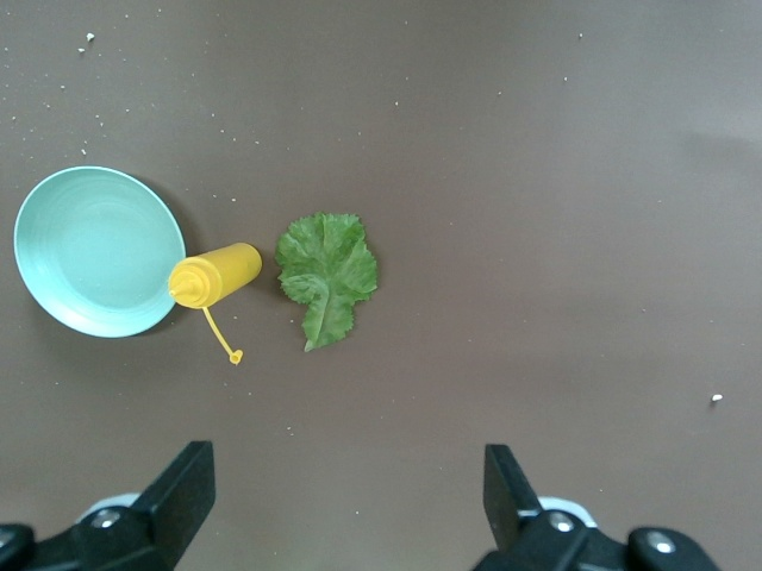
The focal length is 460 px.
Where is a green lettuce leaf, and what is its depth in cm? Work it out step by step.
Location: (329, 274)
Edges: (309, 217), (348, 331)
Apparent span = sqrt((348 - 309)^2 + (331 - 217)^2) = 120 px
Actual span ≈ 14.4 cm
Depth = focal length * actual span / apparent span = 460 * 14.4 / 120 = 55.2 cm
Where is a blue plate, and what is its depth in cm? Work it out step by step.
Location: (99, 246)
Edges: (79, 329), (116, 172)
Apparent span = sqrt((116 - 79)^2 + (329 - 172)^2) = 161 px
Actual span ≈ 19.4 cm
Depth = focal length * actual span / apparent span = 460 * 19.4 / 161 = 55.4 cm
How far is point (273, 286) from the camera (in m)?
0.556
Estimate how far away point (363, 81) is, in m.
0.505
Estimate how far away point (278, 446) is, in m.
0.602
